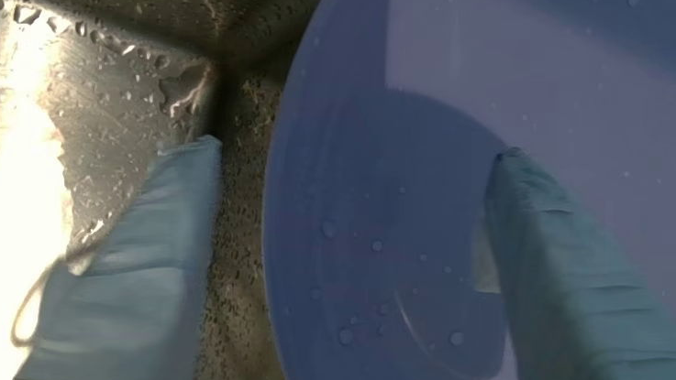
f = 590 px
**More than 11 inches between the camera and pixel (573, 146)?**
nope

**Which is the more faraway one, pixel (137, 118) or pixel (570, 39)?**
pixel (137, 118)

**Is pixel (121, 15) further away from the camera than pixel (502, 63)?**
yep

**From the camera, how far is pixel (508, 44)? Roughly is fine.**
7 inches

**Depth to pixel (41, 13), please. Roughly is fine.**
12 inches

